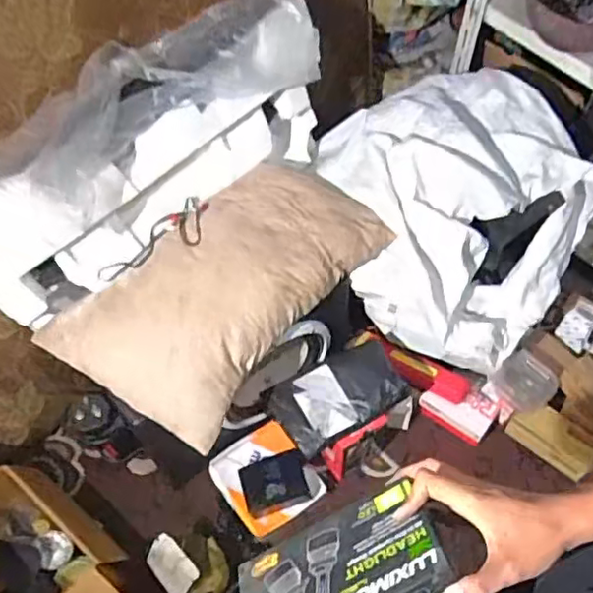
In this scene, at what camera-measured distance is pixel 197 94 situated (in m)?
1.196

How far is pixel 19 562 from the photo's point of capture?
4.009 ft

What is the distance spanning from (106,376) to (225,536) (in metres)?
0.488

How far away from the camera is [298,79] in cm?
130.2

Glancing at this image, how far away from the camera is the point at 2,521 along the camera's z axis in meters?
1.375

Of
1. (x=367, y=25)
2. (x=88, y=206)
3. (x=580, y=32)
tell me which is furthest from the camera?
(x=367, y=25)

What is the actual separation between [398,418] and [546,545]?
104.1 cm

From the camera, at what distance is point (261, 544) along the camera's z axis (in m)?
1.351

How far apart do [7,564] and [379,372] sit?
83.9cm

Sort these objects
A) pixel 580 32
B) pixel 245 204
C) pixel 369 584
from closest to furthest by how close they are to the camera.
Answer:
pixel 369 584 → pixel 245 204 → pixel 580 32

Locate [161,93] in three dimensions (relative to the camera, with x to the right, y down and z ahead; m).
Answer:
(-0.227, -0.345, 1.173)

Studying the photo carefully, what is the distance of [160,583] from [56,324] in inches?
22.89

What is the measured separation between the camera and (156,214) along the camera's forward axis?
1.283 metres

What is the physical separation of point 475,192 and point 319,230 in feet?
1.117

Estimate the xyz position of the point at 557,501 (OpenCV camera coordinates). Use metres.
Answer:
(0.214, 0.168, 0.465)

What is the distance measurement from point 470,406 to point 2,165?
108.4 cm

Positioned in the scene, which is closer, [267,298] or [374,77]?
[267,298]

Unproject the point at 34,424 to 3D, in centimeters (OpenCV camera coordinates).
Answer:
(-57.2, 29.2, 141.7)

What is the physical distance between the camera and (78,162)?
1.091 metres

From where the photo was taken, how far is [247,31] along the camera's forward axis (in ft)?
3.980

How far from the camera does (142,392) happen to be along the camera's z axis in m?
1.128

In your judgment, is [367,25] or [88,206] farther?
[367,25]
